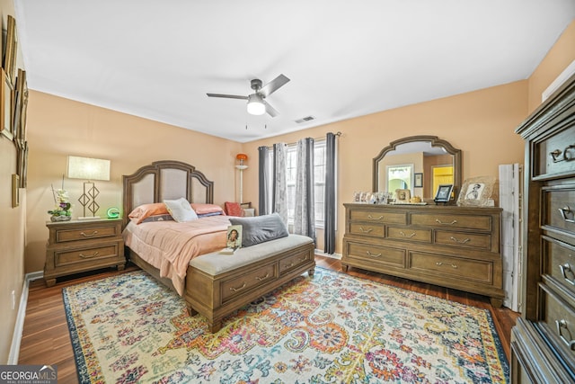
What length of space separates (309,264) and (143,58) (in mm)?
3055

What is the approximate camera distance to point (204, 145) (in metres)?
4.76

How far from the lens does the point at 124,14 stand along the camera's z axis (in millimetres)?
1667

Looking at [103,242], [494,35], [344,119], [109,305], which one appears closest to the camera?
[494,35]

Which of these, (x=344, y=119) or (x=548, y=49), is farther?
(x=344, y=119)

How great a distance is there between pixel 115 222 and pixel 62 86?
6.23 ft

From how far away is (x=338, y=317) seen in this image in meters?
2.02

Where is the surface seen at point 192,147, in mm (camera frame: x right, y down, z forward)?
(-2020, -957, 4559)

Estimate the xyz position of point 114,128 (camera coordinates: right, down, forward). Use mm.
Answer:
(-2862, -1055, 3539)

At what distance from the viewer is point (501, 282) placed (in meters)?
2.23

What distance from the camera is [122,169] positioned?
11.9 feet

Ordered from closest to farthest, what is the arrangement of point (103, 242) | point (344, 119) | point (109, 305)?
point (109, 305), point (103, 242), point (344, 119)

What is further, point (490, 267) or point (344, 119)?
point (344, 119)

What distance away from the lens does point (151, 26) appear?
5.84ft

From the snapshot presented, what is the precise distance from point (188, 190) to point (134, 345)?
10.3ft

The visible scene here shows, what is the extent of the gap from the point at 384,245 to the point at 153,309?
2.82 metres

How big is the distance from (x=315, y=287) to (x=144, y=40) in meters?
3.13

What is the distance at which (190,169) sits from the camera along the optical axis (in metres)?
4.45

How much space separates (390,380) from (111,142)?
15.1 ft

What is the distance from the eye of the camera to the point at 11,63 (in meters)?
1.25

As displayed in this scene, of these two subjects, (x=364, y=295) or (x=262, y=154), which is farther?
(x=262, y=154)

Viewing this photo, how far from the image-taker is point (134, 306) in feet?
7.25

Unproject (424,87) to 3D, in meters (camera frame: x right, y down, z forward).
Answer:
(1.74, -1.32, 2.71)
